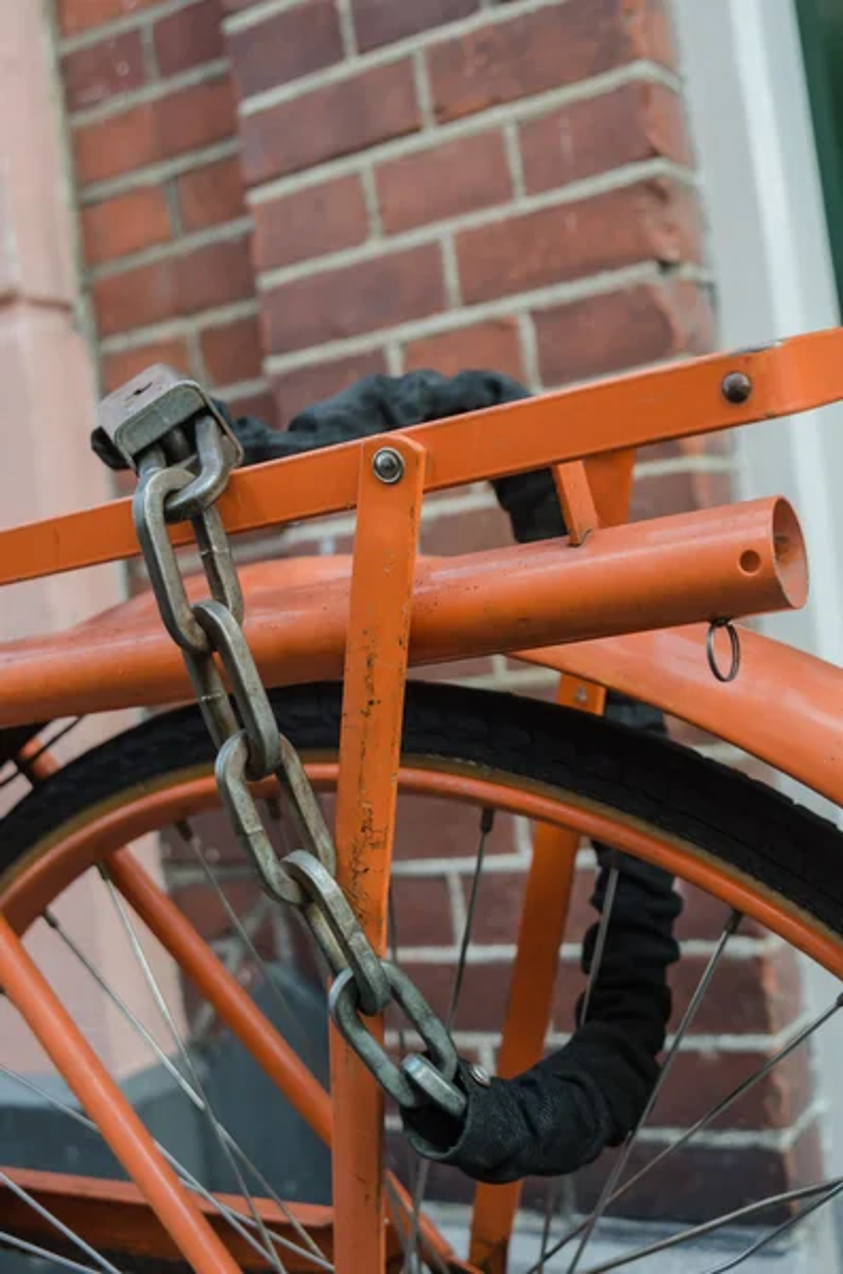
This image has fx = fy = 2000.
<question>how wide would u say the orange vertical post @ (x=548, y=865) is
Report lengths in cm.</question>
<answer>Something like 1.8 cm.</answer>
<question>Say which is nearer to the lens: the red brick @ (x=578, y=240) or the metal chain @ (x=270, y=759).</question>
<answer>The metal chain is the nearer one.</answer>
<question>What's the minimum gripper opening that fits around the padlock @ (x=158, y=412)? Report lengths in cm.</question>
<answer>Best guess: 4.6 cm.</answer>
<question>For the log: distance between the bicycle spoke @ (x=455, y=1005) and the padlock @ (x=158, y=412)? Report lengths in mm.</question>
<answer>About 341 mm.</answer>
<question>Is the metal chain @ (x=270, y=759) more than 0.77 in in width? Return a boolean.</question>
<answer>True</answer>
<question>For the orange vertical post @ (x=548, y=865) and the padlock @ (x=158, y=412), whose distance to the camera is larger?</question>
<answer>The orange vertical post is further.</answer>
